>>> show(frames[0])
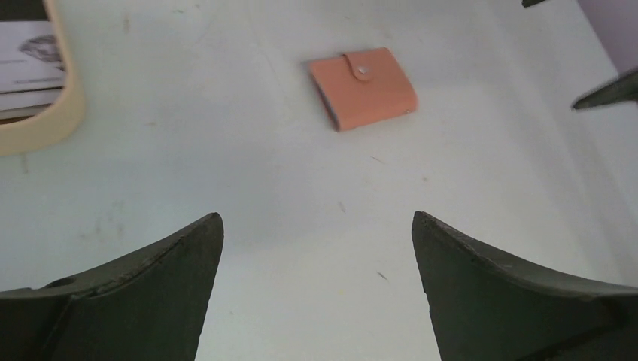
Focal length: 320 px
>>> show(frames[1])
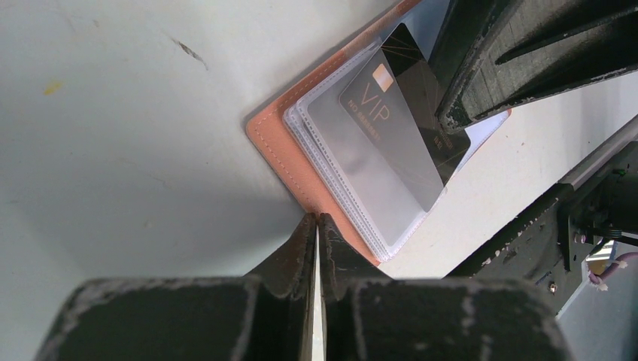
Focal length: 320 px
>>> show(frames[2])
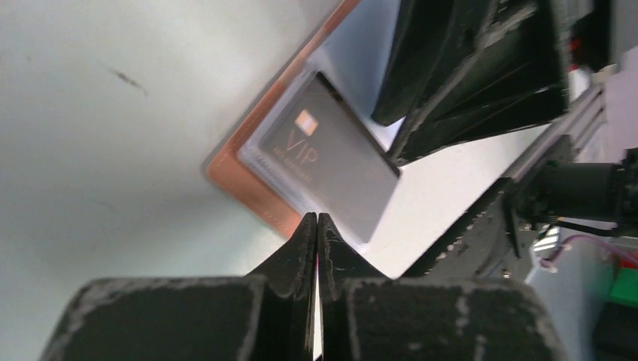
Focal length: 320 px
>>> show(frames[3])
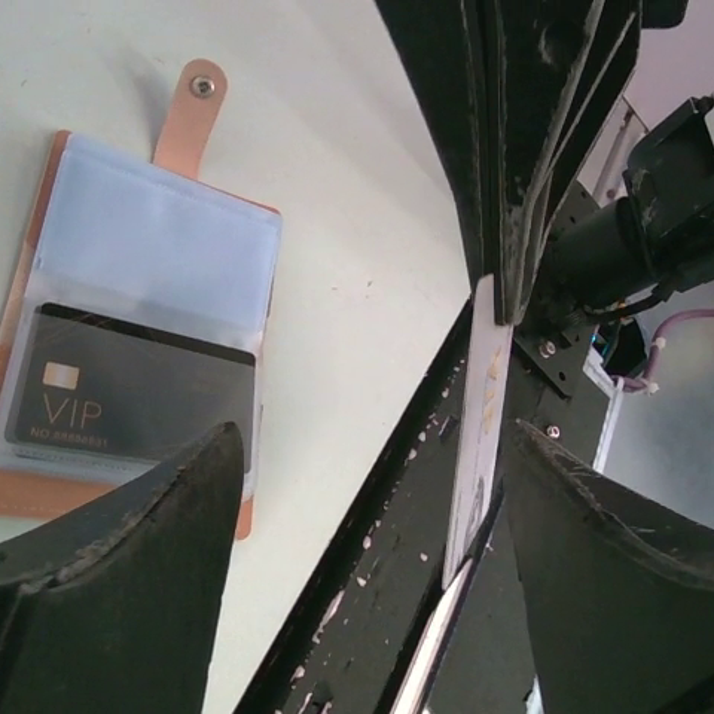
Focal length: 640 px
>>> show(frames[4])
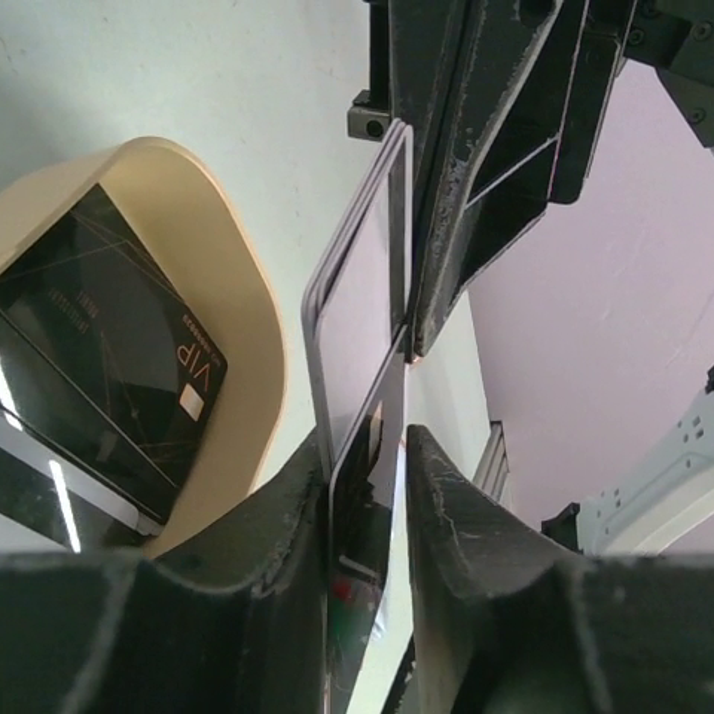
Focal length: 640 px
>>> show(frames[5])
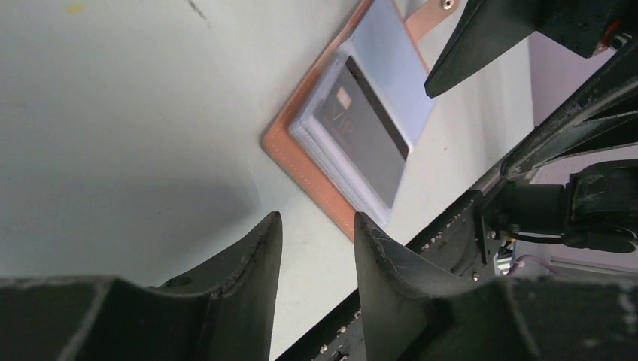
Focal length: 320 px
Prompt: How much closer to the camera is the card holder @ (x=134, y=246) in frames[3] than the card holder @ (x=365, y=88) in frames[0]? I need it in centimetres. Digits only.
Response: 6.6

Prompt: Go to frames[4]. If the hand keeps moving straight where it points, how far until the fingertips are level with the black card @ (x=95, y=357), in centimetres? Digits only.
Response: 3.0

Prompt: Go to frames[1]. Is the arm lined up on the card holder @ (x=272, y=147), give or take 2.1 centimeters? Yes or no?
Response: no

